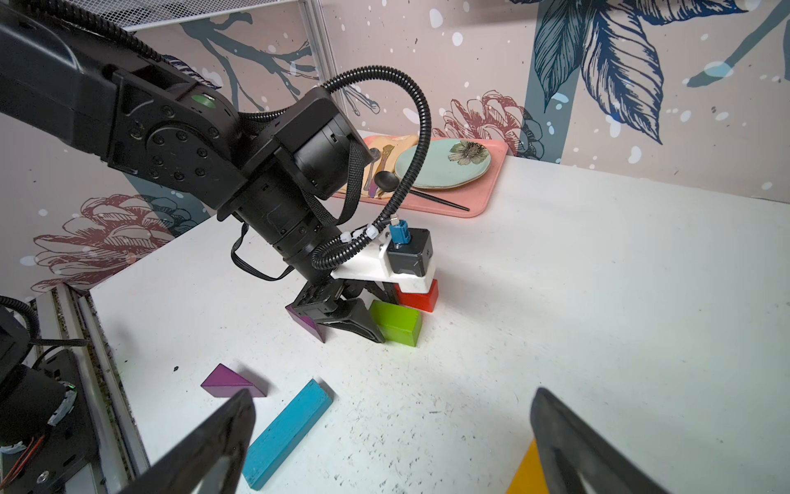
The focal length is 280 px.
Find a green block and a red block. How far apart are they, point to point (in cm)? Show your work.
Green block: at (399, 321), depth: about 31.6 cm
Red block: at (421, 304), depth: about 34.8 cm
Difference in the image plane: about 3.1 cm
Depth difference = 34.8 - 31.6 = 3.2 cm
Straight-line distance = sqrt(difference in the image plane^2 + depth difference^2) = sqrt(3.1^2 + 3.2^2) = 4.5 cm
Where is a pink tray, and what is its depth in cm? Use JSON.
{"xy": [473, 194], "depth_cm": 51.1}
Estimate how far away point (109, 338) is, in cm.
40.8
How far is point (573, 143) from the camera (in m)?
0.538
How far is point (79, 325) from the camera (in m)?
0.446
